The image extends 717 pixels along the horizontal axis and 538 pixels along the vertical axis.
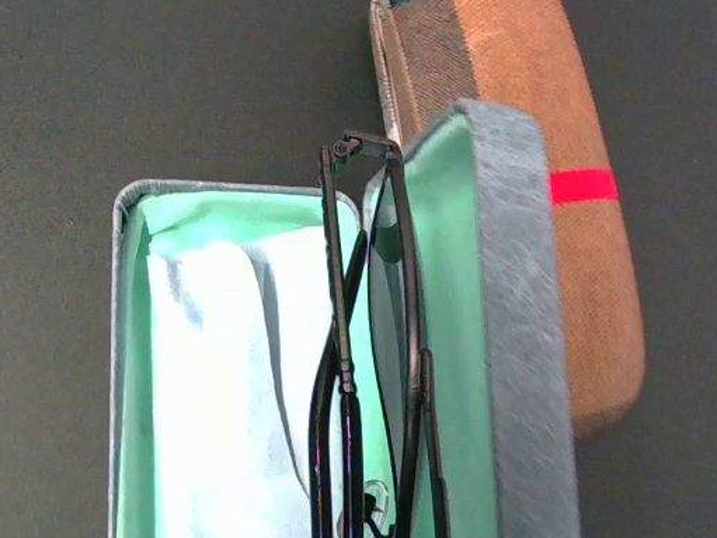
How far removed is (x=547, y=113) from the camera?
0.175 metres

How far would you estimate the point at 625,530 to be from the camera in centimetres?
20.0

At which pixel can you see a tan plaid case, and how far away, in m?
(578, 132), 0.178 m

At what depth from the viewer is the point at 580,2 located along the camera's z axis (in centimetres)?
24.2

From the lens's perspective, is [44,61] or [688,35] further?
[688,35]

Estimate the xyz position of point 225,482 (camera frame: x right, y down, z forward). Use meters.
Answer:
(-0.035, 0.055, 0.157)

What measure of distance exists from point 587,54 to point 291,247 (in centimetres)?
14.7

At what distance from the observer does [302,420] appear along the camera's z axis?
167 mm

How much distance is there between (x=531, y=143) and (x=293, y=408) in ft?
0.314

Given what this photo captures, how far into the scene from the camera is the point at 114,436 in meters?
0.149

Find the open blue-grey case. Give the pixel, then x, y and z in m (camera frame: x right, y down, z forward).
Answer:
[514,357], at (0.027, 0.015, 0.105)

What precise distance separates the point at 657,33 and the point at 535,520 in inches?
8.92

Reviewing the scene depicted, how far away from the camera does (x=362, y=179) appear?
0.191m

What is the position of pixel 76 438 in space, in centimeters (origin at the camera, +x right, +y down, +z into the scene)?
(-7.3, 4.4, 15.6)

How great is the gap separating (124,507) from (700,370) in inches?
7.88

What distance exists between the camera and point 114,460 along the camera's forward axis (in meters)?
0.148

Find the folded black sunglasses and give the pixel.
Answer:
(375, 385)

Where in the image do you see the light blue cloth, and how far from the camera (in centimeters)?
(220, 413), 16.0 centimeters

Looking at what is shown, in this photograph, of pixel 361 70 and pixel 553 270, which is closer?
pixel 553 270

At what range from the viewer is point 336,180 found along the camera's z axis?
0.624 feet

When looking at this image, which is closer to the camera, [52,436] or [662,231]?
[52,436]
